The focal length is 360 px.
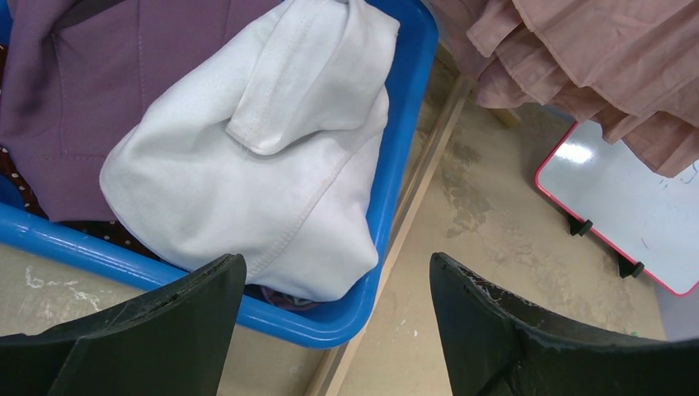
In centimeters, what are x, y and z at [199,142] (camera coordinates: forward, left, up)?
(21.6, 9.5, 3.6)

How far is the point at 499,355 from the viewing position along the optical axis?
0.08 metres

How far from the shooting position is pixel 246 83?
22.9cm

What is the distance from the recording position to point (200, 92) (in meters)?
0.21

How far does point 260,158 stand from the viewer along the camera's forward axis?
242 millimetres

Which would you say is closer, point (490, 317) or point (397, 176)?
point (490, 317)

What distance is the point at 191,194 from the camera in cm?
21.1

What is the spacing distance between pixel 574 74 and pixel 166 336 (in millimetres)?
386

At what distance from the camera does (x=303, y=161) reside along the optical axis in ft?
0.80

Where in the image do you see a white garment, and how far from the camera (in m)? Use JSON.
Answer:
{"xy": [272, 165], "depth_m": 0.241}

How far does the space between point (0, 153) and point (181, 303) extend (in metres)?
0.20

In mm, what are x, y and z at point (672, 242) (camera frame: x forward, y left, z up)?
(651, -590, -75)

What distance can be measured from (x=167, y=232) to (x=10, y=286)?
0.17 m

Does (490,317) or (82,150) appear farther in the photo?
(82,150)

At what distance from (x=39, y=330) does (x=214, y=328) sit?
25.5 centimetres

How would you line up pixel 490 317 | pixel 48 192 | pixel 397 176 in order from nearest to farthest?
pixel 490 317 → pixel 48 192 → pixel 397 176

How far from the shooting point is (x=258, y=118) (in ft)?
0.77

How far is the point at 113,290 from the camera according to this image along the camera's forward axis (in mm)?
296
